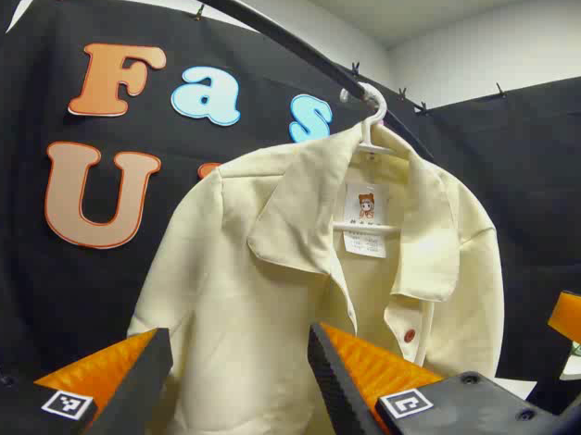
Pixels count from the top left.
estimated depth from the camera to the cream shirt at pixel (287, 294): 28.3 cm.
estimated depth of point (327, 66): 28.6 cm.
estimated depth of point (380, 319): 28.4 cm.
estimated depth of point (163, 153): 76.1 cm.
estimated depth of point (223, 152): 85.3 cm.
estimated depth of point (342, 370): 10.9 cm.
